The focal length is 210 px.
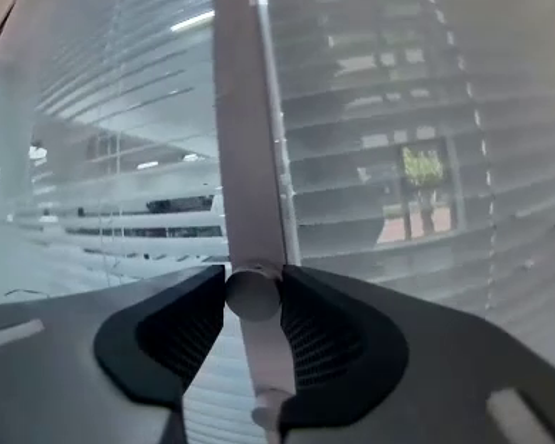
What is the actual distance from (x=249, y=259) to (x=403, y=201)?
9.7 cm

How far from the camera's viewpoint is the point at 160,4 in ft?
0.403

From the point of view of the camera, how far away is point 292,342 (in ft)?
0.347

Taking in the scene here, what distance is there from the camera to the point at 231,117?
10.6 cm

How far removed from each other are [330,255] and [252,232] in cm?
5.4

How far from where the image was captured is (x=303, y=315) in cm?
9.3

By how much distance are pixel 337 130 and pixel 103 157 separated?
209mm

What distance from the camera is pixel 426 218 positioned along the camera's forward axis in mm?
123

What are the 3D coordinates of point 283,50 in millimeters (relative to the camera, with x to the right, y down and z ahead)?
(7, -116, 116)

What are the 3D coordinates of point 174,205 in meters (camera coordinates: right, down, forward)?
(-0.080, -0.010, 0.157)

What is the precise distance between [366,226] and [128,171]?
19.1cm

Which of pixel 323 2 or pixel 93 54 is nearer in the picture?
pixel 323 2

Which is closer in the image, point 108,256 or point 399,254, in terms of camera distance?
point 399,254

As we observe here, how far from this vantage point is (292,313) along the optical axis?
103 mm

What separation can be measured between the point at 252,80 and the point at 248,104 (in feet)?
0.049

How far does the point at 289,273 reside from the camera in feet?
0.331

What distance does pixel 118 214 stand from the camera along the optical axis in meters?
0.169

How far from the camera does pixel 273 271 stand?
0.369ft

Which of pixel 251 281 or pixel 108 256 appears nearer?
pixel 251 281

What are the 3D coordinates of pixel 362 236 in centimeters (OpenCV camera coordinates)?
(5.2, 1.0, 13.2)

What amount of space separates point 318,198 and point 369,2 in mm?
150
